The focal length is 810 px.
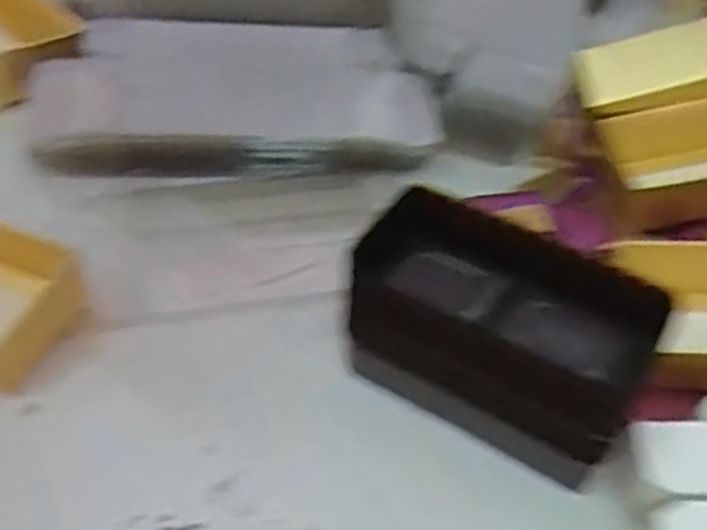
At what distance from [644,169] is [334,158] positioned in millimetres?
167

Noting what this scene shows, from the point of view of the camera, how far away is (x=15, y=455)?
312mm

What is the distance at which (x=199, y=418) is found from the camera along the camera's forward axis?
325mm

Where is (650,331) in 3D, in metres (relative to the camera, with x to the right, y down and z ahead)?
(0.109, 0.024, 0.293)

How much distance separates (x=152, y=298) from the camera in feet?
1.20

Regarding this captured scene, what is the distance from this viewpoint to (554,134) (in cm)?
45.0

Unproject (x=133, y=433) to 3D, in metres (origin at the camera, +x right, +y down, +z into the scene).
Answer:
(-0.085, 0.066, 0.319)

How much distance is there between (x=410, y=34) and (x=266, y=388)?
0.759ft

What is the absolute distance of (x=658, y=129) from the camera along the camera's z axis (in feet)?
1.36

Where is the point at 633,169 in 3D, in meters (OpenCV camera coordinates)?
(0.151, -0.051, 0.430)

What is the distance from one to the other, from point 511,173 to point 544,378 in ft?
0.61

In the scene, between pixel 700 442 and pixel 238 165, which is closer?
pixel 700 442

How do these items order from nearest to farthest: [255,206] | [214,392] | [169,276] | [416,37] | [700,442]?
[700,442] → [214,392] → [169,276] → [255,206] → [416,37]

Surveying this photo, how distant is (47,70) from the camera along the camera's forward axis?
439 mm

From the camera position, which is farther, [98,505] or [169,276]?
[169,276]

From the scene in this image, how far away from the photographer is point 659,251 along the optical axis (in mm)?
352

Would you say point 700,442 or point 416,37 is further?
point 416,37

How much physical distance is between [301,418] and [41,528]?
101mm

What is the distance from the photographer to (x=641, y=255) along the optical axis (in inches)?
13.89

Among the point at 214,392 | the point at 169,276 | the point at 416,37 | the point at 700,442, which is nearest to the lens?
the point at 700,442

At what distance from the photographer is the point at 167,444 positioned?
315 millimetres

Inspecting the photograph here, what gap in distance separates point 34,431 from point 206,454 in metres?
0.07

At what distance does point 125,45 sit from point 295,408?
224 mm
